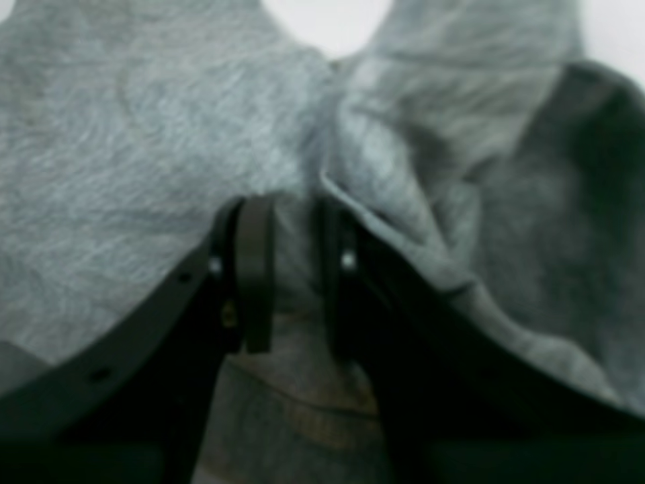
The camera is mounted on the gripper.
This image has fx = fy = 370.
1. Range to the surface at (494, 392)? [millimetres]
The surface at (494, 392) sits about 55mm away.
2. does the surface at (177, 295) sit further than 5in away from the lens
no
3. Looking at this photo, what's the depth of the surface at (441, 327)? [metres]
Its depth is about 0.069m.
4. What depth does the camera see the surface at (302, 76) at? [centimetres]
13.3cm or so.
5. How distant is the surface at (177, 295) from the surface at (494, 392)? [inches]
That's roughly 2.4in.
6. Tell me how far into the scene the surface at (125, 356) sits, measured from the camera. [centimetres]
It's about 6.0cm away.
